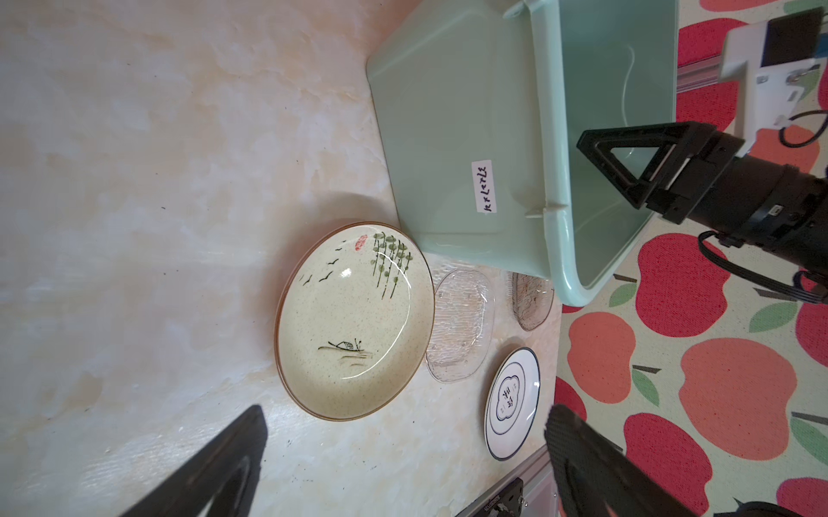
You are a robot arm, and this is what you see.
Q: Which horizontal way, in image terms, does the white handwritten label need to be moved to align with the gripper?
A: left
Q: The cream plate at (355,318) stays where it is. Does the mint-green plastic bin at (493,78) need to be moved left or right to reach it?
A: left
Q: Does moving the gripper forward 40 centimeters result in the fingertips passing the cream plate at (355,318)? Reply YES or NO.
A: YES
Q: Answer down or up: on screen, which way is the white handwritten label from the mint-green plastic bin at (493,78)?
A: down
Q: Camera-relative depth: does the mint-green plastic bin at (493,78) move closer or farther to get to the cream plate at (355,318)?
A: farther
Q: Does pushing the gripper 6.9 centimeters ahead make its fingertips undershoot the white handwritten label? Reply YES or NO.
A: YES
